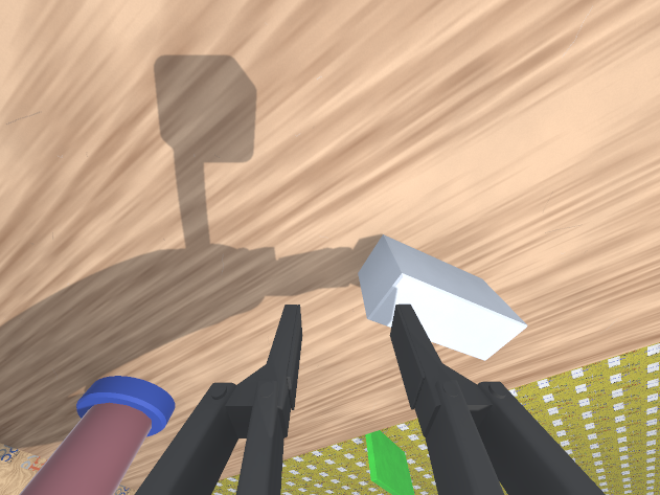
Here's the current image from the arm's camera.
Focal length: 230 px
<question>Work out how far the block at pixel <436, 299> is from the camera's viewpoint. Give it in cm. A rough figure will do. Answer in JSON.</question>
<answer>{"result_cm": 13}</answer>
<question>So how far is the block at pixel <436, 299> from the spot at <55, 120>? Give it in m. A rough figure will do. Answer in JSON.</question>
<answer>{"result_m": 0.24}</answer>
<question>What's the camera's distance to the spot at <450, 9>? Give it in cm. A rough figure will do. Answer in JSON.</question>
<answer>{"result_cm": 11}</answer>
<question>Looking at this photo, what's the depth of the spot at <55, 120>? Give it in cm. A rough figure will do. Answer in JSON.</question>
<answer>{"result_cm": 13}</answer>
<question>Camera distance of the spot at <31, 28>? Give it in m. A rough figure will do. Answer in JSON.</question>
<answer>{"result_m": 0.11}</answer>
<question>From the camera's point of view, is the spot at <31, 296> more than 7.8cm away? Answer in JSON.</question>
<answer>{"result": true}</answer>
